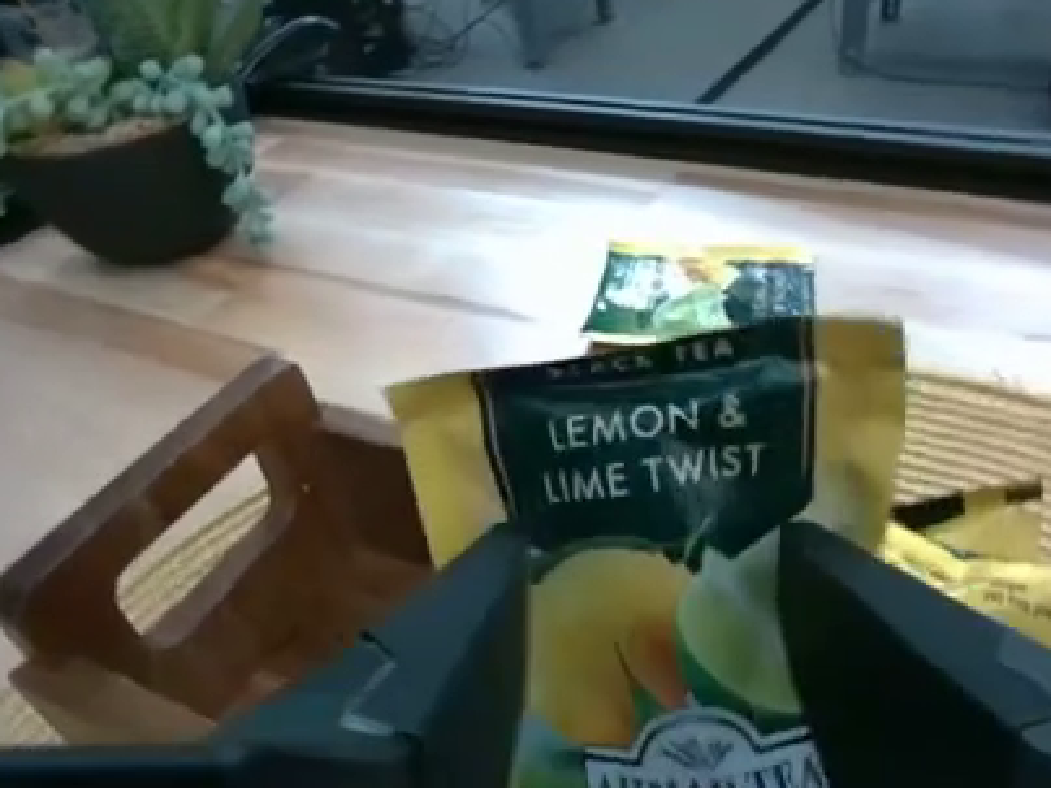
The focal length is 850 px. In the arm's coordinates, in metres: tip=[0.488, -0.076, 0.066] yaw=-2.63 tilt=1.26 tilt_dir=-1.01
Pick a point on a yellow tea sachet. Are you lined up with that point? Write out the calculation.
Yellow tea sachet: pixel (656, 586)
Spot straight below the gripper: (671, 567)
Error right in the picture ≈ -0.002 m
Error up in the picture ≈ -0.007 m
Picture right, in the arm's axes = (cos(yaw), sin(yaw)) = (cos(-2.63), sin(-2.63)) = (-0.872, -0.490)
Picture up, in the arm's axes = (-sin(yaw), cos(yaw)) = (0.490, -0.872)
Move = error right · picture right + error up · picture up = -0.002 · (-0.872, -0.490) + (-0.007) · (0.490, -0.872) = (-0.002, 0.007) m
New position = tip + move = (0.488, -0.076) + (-0.002, 0.007) = (0.486, -0.069) m
Distance to move = √((-0.002)² + 0.007²) = 0.007 m
Lined up (within 0.02 m)? 0.007 < 0.02, so yes
